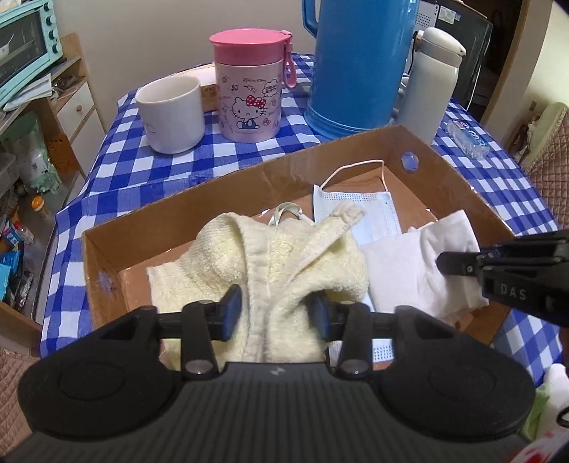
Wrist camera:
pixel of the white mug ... x=170, y=113
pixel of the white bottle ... x=430, y=81
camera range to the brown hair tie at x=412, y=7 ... no brown hair tie in view
